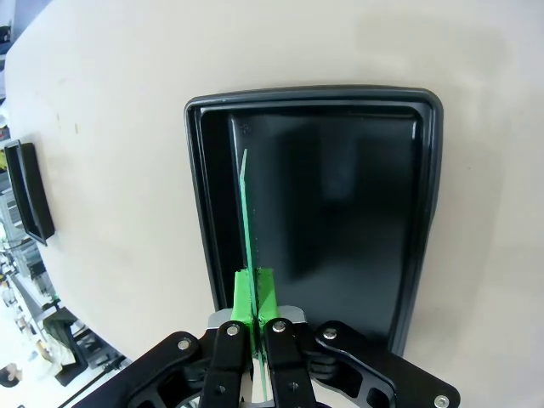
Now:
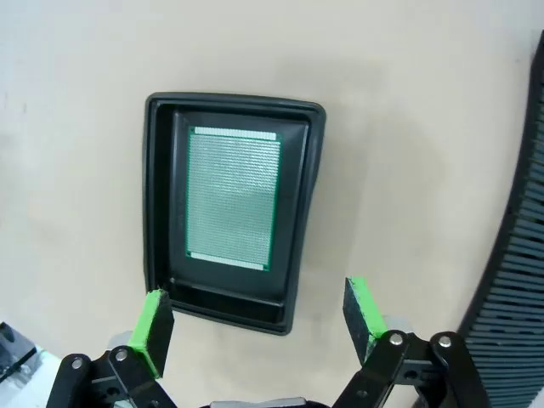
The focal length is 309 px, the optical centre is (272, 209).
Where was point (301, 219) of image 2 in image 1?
[413, 262]
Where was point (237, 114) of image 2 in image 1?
[314, 111]
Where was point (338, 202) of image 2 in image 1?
[463, 227]
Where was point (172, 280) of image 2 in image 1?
hidden
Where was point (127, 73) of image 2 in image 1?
[168, 74]
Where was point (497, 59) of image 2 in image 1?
out of view
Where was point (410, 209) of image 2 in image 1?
out of view
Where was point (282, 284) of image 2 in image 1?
[386, 327]
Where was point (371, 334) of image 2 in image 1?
on the gripper
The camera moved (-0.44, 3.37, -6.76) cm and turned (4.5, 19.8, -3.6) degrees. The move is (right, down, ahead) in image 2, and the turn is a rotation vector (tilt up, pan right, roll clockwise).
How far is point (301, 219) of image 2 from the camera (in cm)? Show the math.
Match in image 1: (413, 262)
Lens distortion: too large to triangulate
Depth by eye ≈ 22.2 cm
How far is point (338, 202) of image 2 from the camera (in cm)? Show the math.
Match in image 1: (463, 227)
Lens distortion: too large to triangulate
Depth by eye ≈ 24.3 cm
